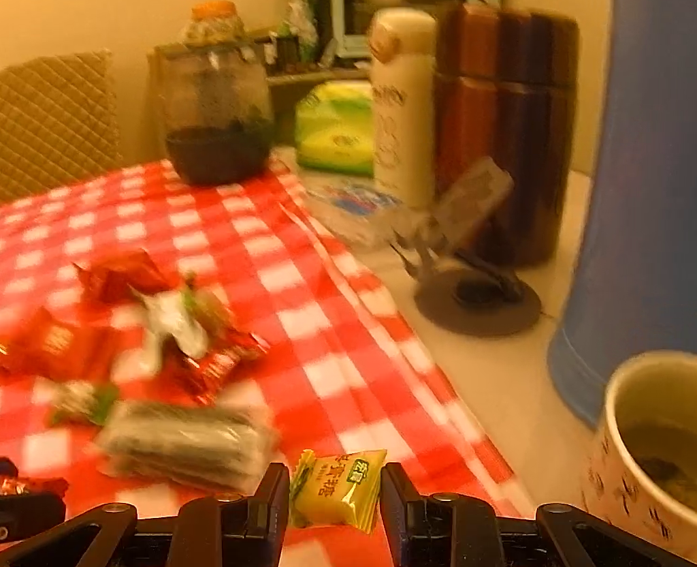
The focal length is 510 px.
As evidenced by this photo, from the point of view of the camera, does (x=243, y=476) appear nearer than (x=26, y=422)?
Yes

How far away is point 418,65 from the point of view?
413mm

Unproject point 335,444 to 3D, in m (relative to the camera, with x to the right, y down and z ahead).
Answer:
(-0.006, 0.075, 0.231)

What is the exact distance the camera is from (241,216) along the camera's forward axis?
18.35 inches

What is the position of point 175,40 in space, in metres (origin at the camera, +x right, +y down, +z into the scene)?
(-0.467, -0.686, 1.239)

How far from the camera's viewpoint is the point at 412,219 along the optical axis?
44.5cm

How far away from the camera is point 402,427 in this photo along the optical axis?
0.781 feet

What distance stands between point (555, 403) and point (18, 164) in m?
1.261

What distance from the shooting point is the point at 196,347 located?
26.4cm

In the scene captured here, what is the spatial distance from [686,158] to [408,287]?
223 millimetres

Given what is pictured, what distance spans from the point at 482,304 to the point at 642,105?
0.178 meters

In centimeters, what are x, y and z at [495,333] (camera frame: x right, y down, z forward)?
(9.1, 3.0, 30.7)

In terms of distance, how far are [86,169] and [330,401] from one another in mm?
1119

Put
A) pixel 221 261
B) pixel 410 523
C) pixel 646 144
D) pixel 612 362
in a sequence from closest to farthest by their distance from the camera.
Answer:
pixel 410 523 < pixel 646 144 < pixel 612 362 < pixel 221 261

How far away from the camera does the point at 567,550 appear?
0.222 ft

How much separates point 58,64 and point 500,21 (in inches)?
43.63

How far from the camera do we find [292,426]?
0.243 metres

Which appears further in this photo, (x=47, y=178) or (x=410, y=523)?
(x=47, y=178)

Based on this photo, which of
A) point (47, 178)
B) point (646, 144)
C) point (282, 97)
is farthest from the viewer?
point (282, 97)

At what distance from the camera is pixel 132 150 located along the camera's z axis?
1.333 metres

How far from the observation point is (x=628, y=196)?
20.0cm

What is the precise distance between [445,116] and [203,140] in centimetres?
27.8

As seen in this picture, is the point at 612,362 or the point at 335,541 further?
the point at 612,362
